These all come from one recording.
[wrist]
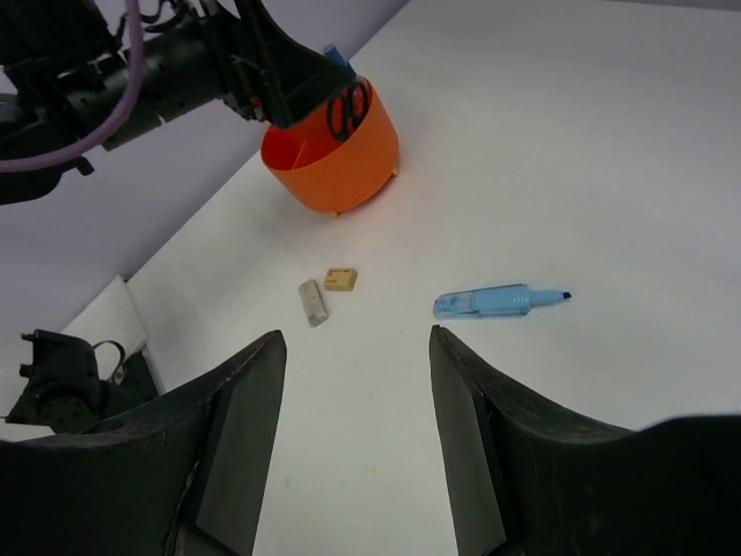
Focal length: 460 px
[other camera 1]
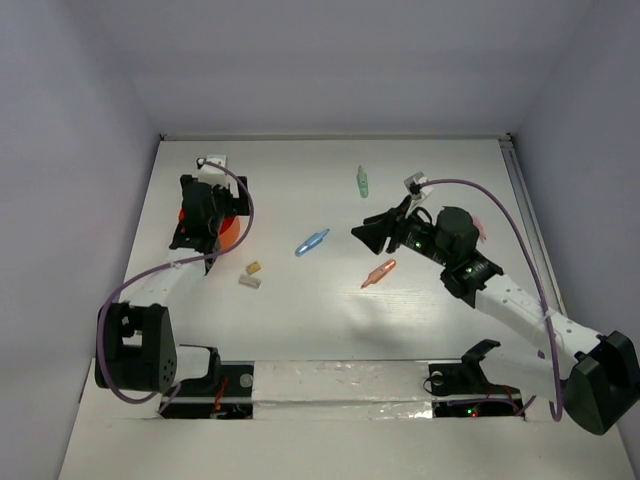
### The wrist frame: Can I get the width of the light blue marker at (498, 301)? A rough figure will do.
27 mm

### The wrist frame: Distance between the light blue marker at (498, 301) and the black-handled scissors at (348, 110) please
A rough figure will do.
251 mm

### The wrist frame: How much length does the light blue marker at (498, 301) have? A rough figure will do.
114 mm

